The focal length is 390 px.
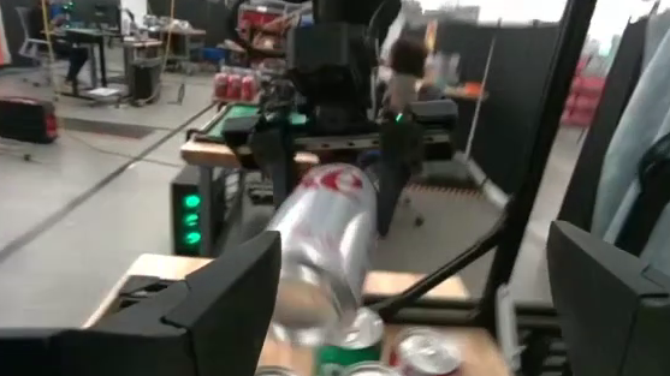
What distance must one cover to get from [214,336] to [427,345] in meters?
0.31

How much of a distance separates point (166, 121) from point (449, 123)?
533.8 centimetres

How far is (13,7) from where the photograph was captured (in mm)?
4742

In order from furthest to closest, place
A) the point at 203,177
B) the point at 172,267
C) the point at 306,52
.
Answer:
1. the point at 203,177
2. the point at 172,267
3. the point at 306,52

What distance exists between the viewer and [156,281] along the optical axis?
811mm

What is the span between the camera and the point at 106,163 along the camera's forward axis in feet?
12.12

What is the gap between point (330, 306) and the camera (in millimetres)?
181

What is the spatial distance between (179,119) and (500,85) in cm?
396.2

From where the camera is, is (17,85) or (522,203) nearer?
(522,203)

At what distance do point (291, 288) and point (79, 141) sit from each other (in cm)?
478.4

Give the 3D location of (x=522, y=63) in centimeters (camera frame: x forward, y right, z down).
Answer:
(341.4, 169.7, -113.1)

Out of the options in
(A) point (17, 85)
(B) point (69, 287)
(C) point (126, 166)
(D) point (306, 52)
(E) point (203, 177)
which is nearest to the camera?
(D) point (306, 52)

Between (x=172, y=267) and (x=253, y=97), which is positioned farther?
(x=253, y=97)

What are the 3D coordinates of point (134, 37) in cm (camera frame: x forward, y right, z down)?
(518.3, -264.1, -198.2)

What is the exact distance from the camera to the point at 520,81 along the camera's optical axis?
3431 millimetres

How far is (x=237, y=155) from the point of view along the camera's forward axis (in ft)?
1.10

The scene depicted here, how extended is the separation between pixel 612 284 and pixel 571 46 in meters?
0.66

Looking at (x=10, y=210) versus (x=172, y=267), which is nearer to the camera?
(x=172, y=267)

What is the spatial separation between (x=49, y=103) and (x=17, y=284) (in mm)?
2472

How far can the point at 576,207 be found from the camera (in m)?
2.83

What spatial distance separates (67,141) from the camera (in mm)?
4085

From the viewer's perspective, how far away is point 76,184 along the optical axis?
3220mm

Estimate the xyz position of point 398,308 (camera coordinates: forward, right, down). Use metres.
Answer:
(0.789, 0.130, 0.244)
